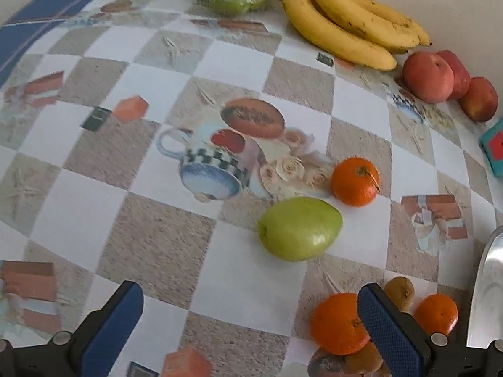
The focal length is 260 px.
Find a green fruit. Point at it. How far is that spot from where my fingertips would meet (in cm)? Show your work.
Where the fingertips would meet: pixel (247, 275), depth ≈ 13.1 cm
Green fruit: pixel (296, 229), depth ≈ 14.1 cm
Ahead = object depth − fingertip depth = 14.1 − 13.1 = 1.0 cm
Right of the fingertips ≈ 2.7 cm
Down from the fingertips ≈ -2.3 cm
Distance = √(ahead² + right² + down²) = √(1.0² + 2.7² + (-2.3)²) = 3.7 cm
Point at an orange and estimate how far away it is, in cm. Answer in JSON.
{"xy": [338, 330], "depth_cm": 12.8}
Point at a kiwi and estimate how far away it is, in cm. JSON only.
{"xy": [401, 292], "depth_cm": 15.0}
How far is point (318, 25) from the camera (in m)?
0.24
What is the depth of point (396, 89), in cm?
26.1
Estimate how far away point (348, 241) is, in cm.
18.1
